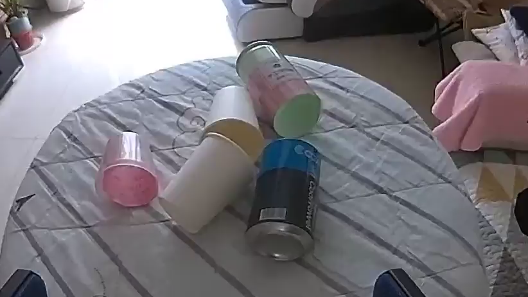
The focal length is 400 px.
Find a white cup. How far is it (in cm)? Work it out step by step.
Location: (210, 180)
Edge pixels: (176, 223), (237, 145)
Size in pixels = √((237 - 176)² + (223 - 145)²) = 99 px
Actual size ≈ 9.9 cm
Distance from the camera = focal length × actual size / size in pixels = 400 × 9.9 / 99 = 40.0 cm
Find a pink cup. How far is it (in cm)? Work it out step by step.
Location: (128, 177)
Edge pixels: (116, 135), (133, 207)
Size in pixels = √((133 - 116)² + (207 - 135)²) = 74 px
Actual size ≈ 8.4 cm
Distance from the camera = focal length × actual size / size in pixels = 400 × 8.4 / 74 = 45.4 cm
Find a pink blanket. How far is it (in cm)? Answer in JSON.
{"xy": [485, 105], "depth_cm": 75.0}
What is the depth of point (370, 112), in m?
0.501
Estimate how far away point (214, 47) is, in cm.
201.3
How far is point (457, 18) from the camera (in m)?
1.327
